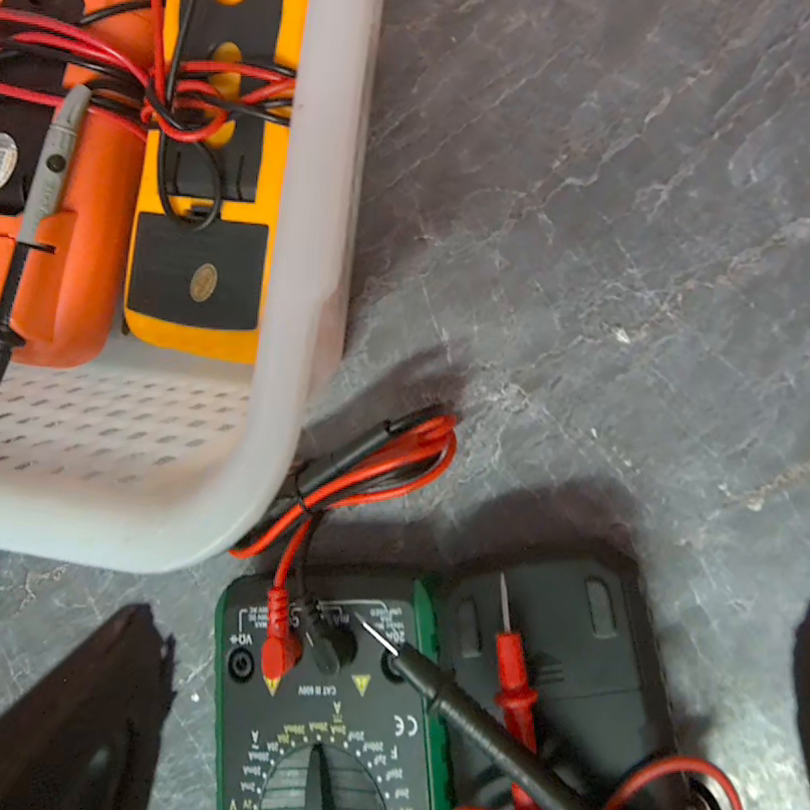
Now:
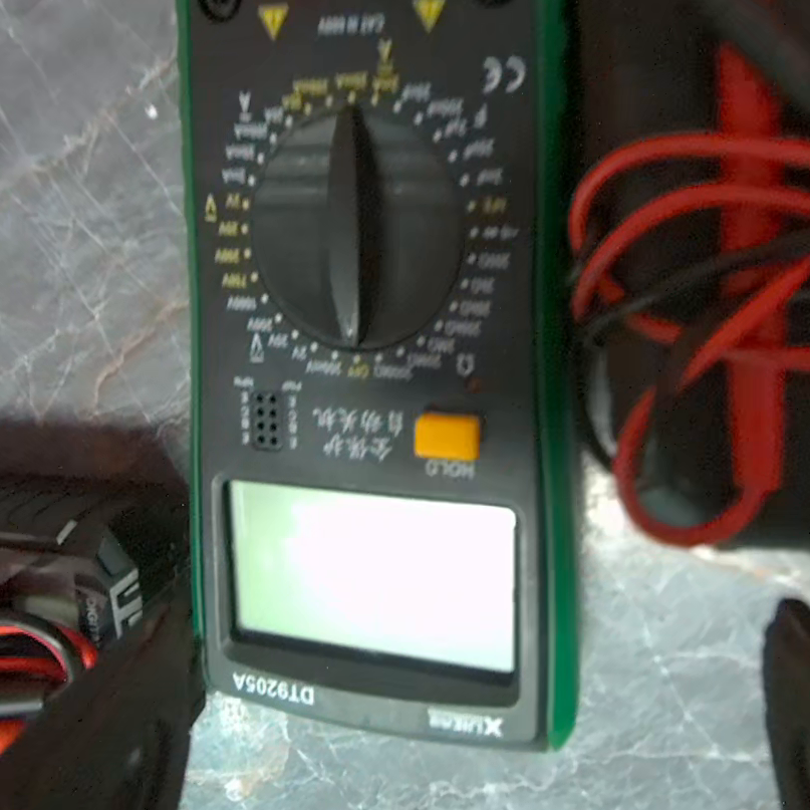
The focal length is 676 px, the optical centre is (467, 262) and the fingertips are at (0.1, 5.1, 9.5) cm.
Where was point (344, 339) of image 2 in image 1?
out of view
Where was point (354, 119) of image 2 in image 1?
[319, 753]
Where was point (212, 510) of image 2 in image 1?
out of view
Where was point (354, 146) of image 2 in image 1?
[319, 770]
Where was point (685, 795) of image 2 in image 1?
out of view
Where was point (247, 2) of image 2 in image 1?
[257, 671]
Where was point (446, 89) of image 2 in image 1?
[373, 735]
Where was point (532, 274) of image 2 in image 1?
out of view
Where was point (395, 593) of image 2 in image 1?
out of view
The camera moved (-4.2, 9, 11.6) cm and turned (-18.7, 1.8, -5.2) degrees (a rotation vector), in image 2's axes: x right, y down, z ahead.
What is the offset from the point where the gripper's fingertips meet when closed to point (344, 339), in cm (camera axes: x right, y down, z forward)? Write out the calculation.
In image 1: out of view, so can't triangulate
Estimated depth ≈ 13.5 cm
Right of the camera = (x - centre x) * depth / focal length = (344 - 467) * 13.5 / 676 = -2.5 cm
Down from the camera = (y - centre y) * depth / focal length = (339 - 262) * 13.5 / 676 = 1.5 cm
Offset = (right, down, depth) - fingertips = (-2.5, 1.5, 13.5) - (0.1, 5.1, 9.5) = (-2.6, -3.6, 4.0) cm
Would the fingertips close on that exact spot? no
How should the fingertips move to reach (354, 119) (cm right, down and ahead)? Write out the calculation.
In image 1: (319, 753)
Lens distortion: small, but non-square pixels can throw off triangulation
Estimated depth ≈ 12.9 cm
Right of the camera ≈ -2.2 cm
Down from the camera ≈ -2.5 cm
Offset = (right, down, depth) - fingertips = (-2.2, -2.5, 12.9) - (0.1, 5.1, 9.5) = (-2.3, -7.6, 3.4) cm
Would the fingertips close on that exact spot? no
